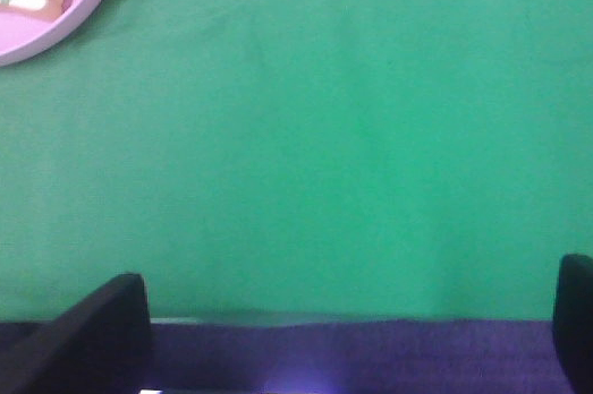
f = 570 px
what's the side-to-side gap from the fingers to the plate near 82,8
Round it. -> 17 centimetres to the left
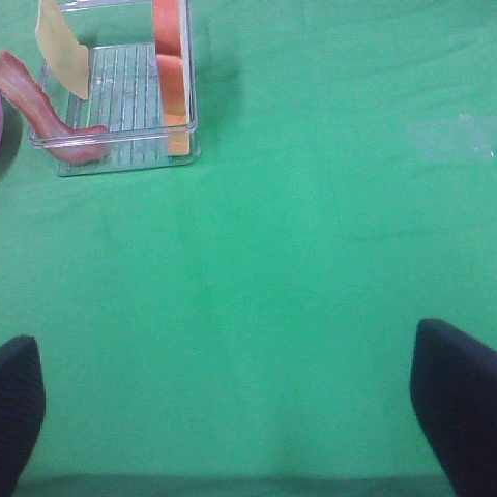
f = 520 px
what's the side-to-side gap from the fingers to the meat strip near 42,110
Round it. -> 13 centimetres to the left
